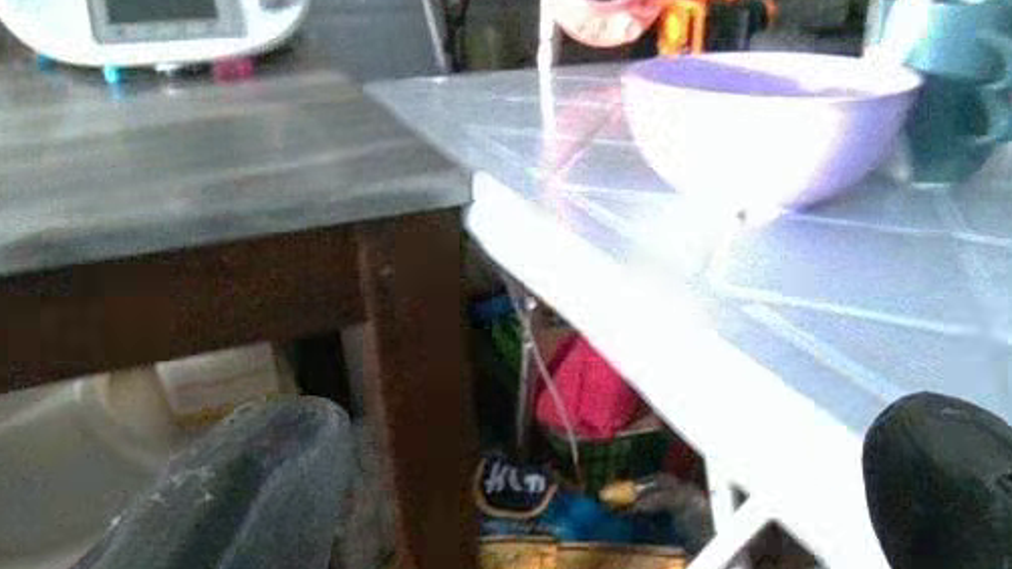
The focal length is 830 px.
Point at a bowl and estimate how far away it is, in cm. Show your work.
Position in the image: (750, 132)
Edges: (631, 132), (900, 132)
Apparent size = 900 − 631 = 269 px
True size ≈ 13.3 cm
Distance = focal length × true size / apparent size = 830 × 13.3 / 269 = 41.0 cm
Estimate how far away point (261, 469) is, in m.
0.076
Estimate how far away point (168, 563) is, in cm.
6.3
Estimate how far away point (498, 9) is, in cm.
94.6
